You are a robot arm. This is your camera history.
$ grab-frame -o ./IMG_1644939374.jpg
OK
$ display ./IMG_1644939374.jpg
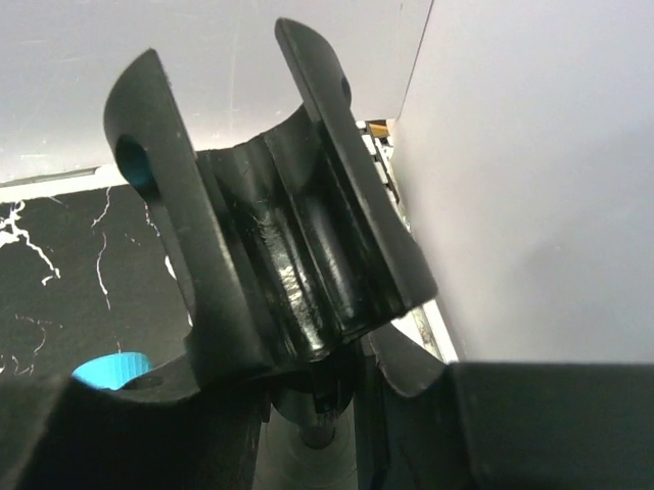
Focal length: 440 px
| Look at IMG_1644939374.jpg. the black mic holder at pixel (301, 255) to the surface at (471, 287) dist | 23 cm. |
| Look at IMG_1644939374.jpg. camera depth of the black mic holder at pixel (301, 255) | 7 cm. |
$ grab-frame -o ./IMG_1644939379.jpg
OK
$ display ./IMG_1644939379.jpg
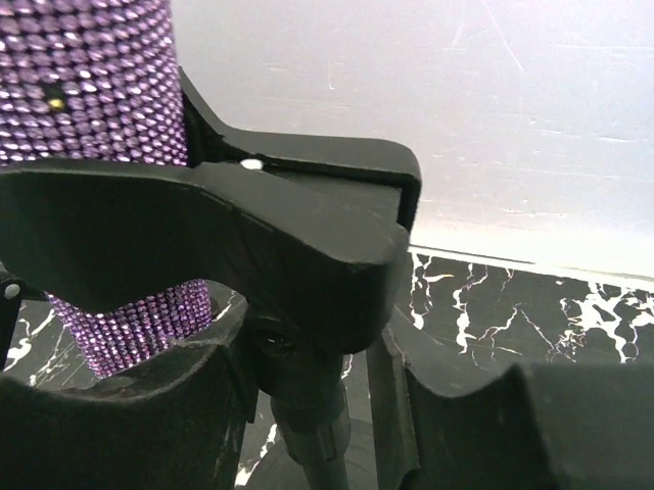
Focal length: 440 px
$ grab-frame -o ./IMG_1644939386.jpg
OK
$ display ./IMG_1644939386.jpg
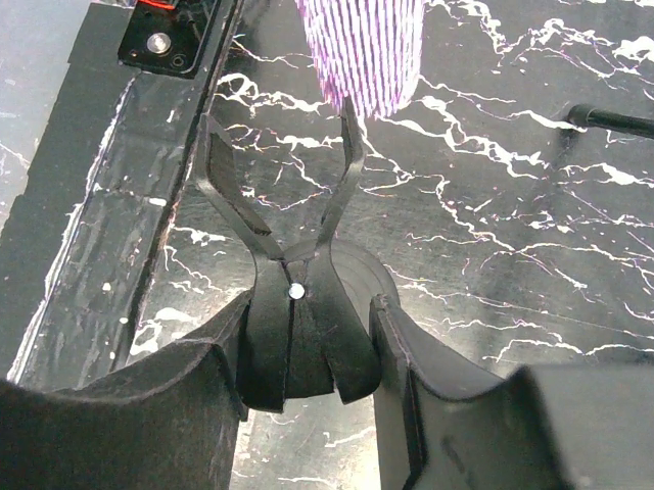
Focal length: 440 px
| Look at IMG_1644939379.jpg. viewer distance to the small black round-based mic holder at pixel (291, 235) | 7 cm. |
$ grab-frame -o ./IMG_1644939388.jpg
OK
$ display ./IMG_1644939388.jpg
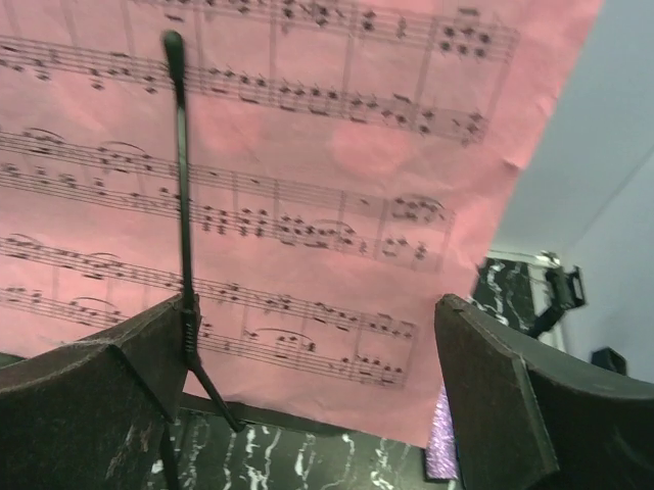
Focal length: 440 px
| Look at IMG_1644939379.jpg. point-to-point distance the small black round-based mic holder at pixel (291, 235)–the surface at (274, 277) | 1 cm. |
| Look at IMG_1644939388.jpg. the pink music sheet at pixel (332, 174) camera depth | 14 cm. |
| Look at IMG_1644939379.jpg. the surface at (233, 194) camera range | 7 cm. |
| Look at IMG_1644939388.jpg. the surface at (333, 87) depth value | 12 cm. |
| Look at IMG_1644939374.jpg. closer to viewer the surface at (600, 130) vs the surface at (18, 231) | The surface at (600, 130). |
